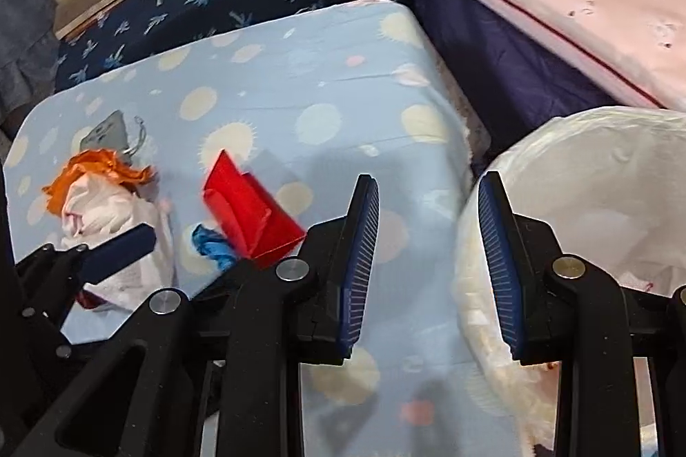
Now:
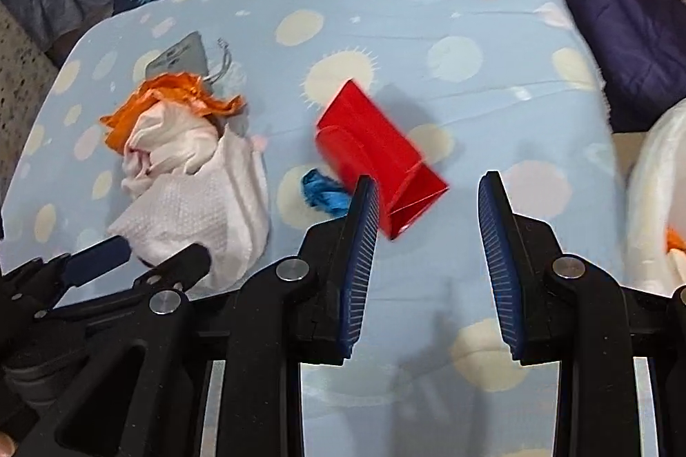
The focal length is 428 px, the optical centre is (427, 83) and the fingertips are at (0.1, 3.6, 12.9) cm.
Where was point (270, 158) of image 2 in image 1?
[174, 217]
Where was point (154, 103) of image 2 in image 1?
[80, 175]
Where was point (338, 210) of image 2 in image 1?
[218, 257]
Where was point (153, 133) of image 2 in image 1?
[82, 199]
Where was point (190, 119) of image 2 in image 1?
[110, 187]
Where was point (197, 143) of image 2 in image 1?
[117, 207]
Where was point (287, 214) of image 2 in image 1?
[187, 262]
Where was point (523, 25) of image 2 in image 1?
[380, 88]
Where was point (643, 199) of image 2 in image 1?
[469, 237]
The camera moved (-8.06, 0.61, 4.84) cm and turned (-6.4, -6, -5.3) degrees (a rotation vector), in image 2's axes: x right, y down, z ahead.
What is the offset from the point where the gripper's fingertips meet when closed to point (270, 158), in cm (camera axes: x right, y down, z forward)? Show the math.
Same point in image 1: (174, 217)
Lens distortion: too large to triangulate
Depth ≈ 30.2 cm
Right of the camera ≈ -11.8 cm
Down from the camera ≈ 5.7 cm
Offset = (right, down, depth) - fingertips = (-11.8, 5.7, 30.2) - (0.1, 3.6, 12.9) = (-11.9, 2.1, 17.3) cm
Between the fingers? no
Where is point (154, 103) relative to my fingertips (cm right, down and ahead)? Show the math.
Same point in image 1: (80, 175)
Lens distortion: too large to triangulate
Depth ≈ 27.2 cm
Right of the camera ≈ -20.4 cm
Down from the camera ≈ 1.5 cm
Offset = (right, down, depth) - fingertips = (-20.4, 1.5, 27.2) - (0.1, 3.6, 12.9) = (-20.5, -2.1, 14.3) cm
Between the fingers? no
